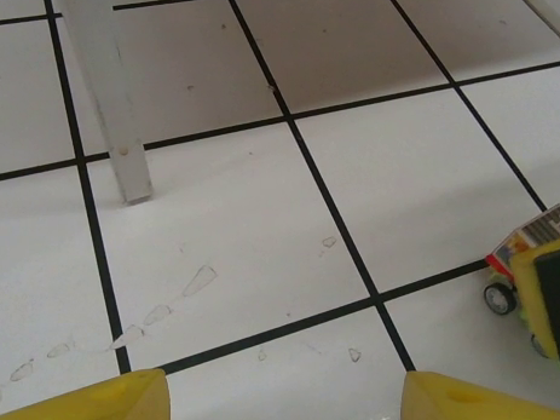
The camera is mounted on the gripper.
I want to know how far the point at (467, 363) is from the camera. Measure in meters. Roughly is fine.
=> Roughly 0.18 m.
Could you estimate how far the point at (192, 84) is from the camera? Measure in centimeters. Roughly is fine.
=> Roughly 24 cm.
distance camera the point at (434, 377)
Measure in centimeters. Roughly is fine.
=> Roughly 9 cm.
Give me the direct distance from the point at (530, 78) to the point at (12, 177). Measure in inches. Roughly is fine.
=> Roughly 11 in.
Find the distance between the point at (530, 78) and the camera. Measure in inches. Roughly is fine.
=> Roughly 11 in.
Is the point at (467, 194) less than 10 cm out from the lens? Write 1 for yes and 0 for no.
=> 0
